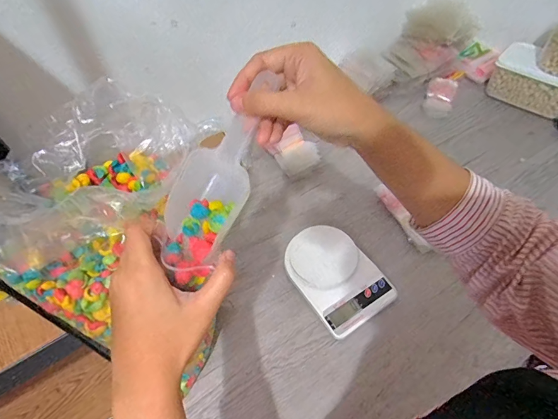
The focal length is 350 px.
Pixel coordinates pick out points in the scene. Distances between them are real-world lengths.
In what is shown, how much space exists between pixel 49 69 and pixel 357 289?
1.942 ft

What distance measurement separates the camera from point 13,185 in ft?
0.98

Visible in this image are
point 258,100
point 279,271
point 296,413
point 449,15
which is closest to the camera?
point 258,100

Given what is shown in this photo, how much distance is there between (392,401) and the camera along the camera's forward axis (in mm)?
484

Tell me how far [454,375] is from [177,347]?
43.7cm

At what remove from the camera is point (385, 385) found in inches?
19.50

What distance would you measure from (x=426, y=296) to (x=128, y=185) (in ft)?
1.54

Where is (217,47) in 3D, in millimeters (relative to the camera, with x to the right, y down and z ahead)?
(-122, -320, 698)

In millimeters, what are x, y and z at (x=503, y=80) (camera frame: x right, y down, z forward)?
(548, -315, 862)

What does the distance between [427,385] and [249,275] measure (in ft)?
1.04

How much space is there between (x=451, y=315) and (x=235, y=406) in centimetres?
35.1

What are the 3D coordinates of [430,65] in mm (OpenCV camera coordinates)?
(393, -372, 914)

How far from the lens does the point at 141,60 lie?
2.040 ft

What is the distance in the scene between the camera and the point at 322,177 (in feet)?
2.43

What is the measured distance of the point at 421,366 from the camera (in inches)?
20.11

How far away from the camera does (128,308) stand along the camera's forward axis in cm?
24.4

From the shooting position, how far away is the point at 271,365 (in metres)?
0.52

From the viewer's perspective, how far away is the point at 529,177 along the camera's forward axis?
744 mm

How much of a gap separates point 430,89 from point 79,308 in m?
0.89

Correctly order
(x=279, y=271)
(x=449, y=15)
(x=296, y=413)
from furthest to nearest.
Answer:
1. (x=449, y=15)
2. (x=279, y=271)
3. (x=296, y=413)

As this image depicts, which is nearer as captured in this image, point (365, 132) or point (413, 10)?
point (365, 132)

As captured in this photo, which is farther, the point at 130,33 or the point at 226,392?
the point at 130,33

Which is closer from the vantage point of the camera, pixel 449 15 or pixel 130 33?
pixel 130 33
